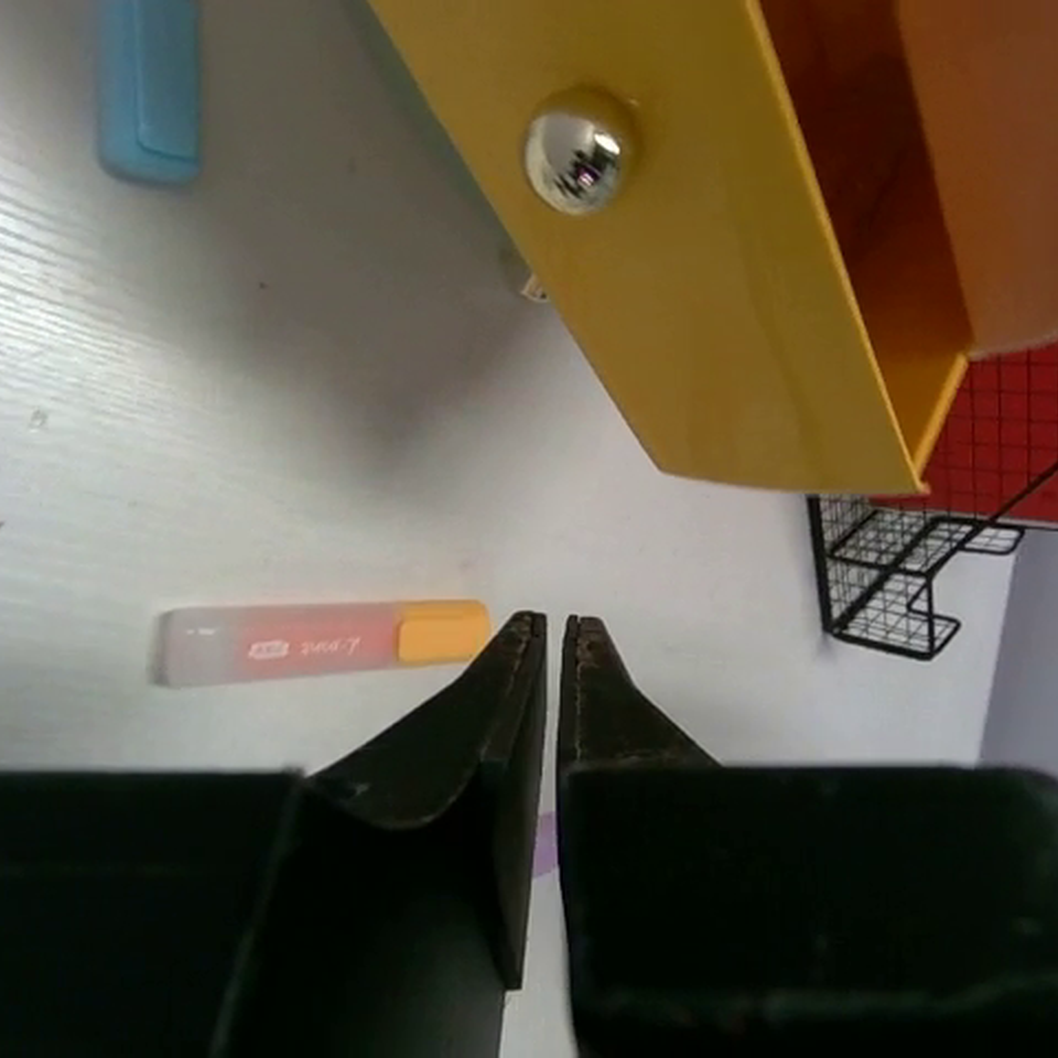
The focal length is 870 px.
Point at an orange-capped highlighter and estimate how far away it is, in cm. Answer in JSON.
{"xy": [210, 644], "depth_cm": 25.5}
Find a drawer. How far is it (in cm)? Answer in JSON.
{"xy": [759, 298], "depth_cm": 18.0}
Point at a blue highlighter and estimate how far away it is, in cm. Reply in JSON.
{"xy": [150, 78], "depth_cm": 21.9}
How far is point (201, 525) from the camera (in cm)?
25.8
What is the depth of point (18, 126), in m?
0.212
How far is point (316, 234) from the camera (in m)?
0.274
